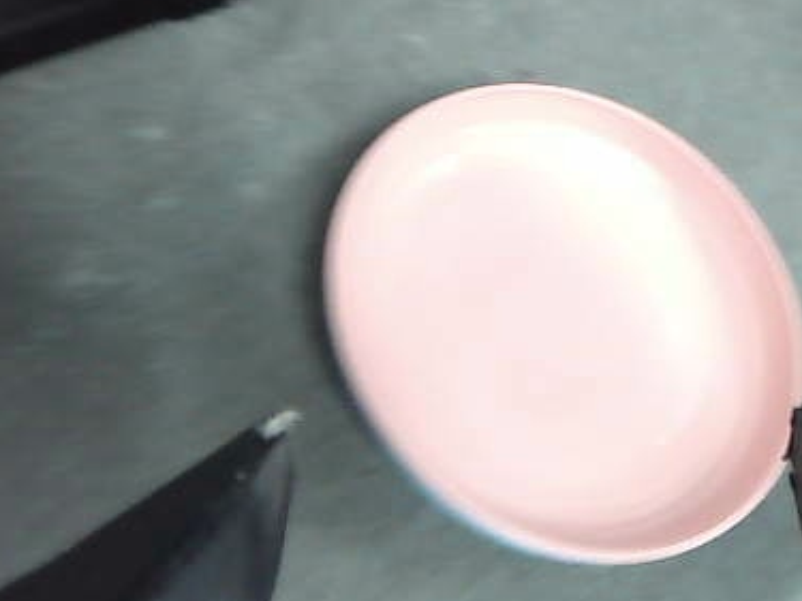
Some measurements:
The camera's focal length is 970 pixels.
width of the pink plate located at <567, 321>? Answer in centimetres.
20.2cm
